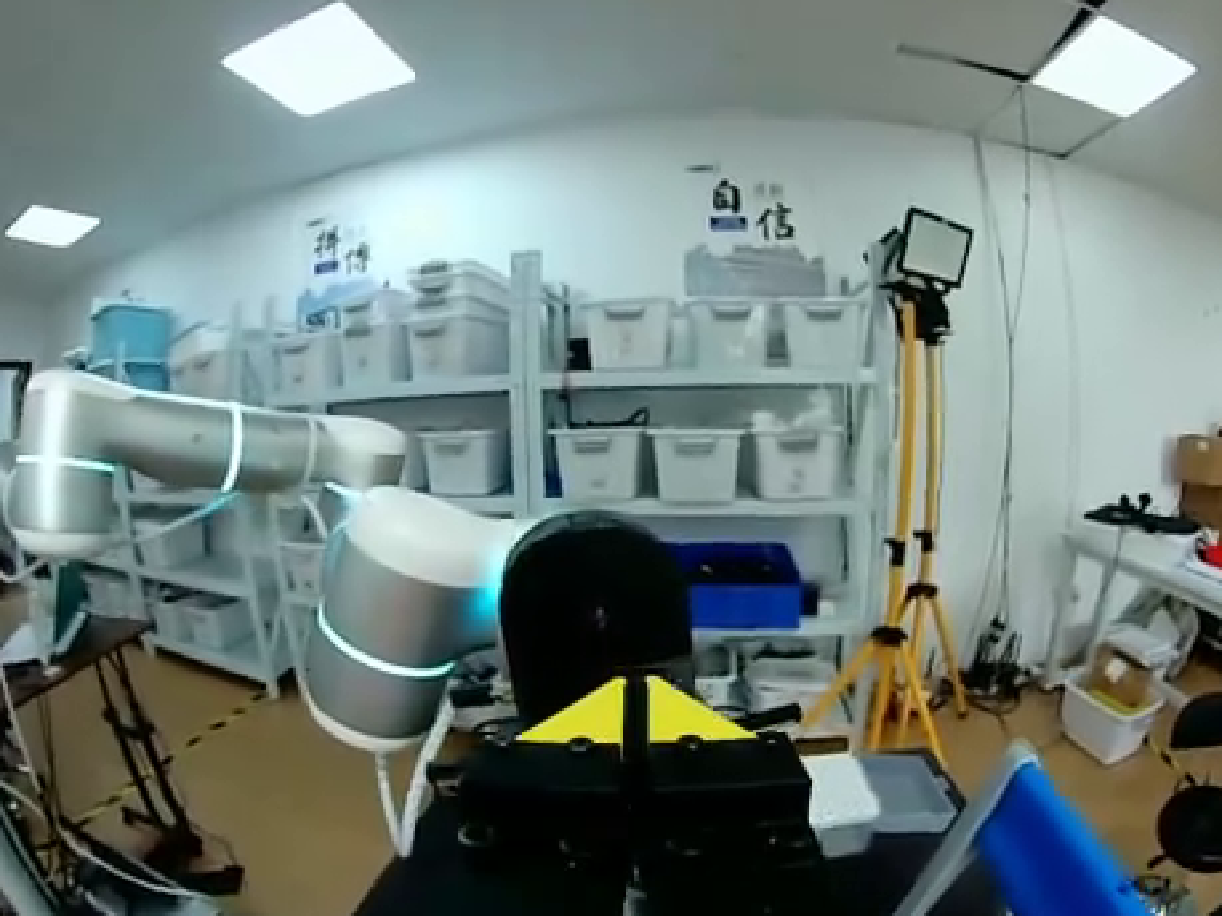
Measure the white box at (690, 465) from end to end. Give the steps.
Physical size ≈ 24.7 cm
Opposite edges: (656, 465), (736, 465)
Apparent size = 736 - 656 = 80 px
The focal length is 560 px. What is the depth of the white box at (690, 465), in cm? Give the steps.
Depth = focal length · physical size / apparent size = 560 · 24.7 / 80 = 172.9 cm
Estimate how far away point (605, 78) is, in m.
1.866
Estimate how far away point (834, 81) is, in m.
1.789
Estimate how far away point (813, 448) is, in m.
1.693
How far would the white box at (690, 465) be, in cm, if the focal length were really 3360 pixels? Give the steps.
Depth = focal length · physical size / apparent size = 3360 · 24.7 / 80 = 1037.4 cm
